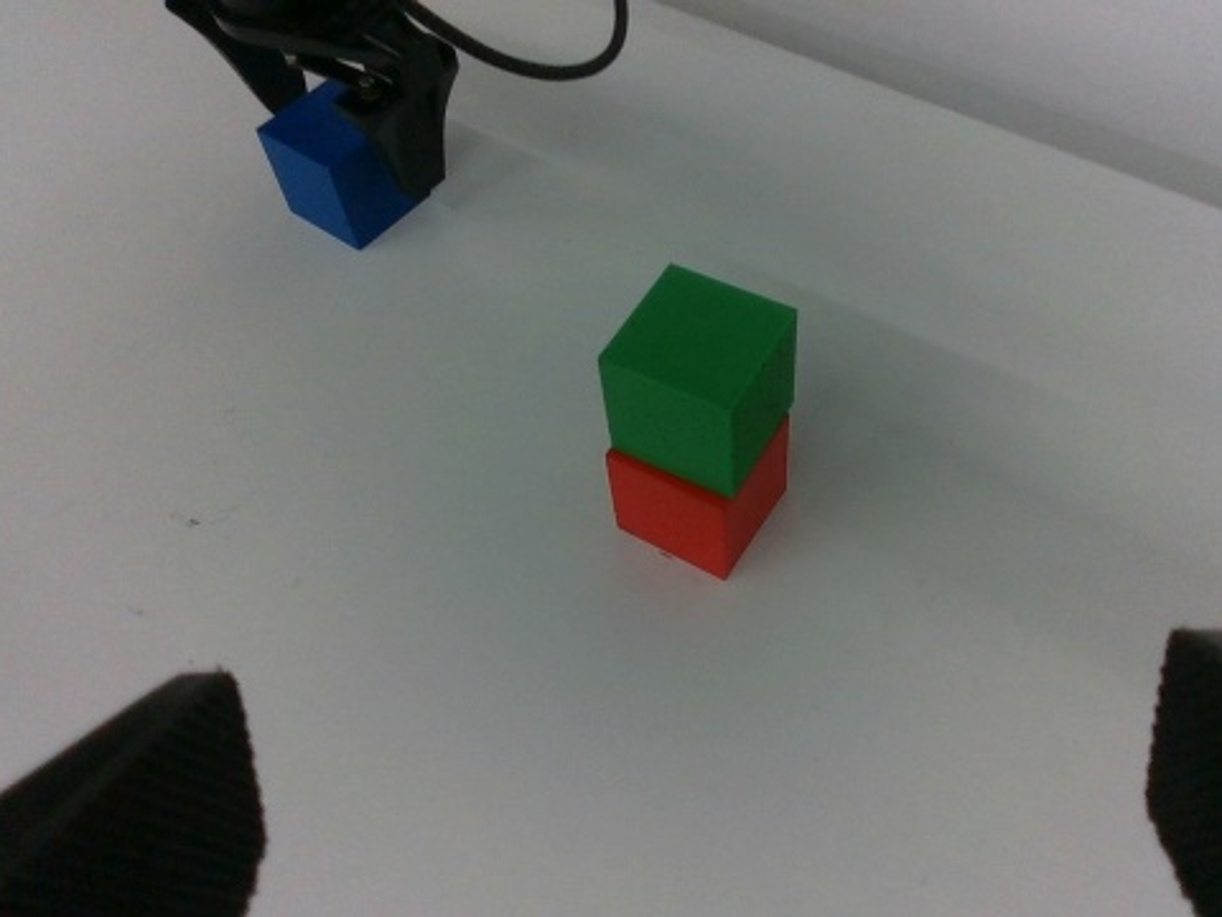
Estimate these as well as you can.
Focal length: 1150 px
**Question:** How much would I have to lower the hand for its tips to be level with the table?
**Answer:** approx. 27.2cm

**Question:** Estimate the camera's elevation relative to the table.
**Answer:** approx. 38.8cm

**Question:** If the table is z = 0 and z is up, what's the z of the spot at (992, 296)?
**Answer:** approx. 0.0cm

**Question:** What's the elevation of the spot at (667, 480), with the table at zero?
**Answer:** approx. 4.7cm

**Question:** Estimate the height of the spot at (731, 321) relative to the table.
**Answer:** approx. 10.2cm

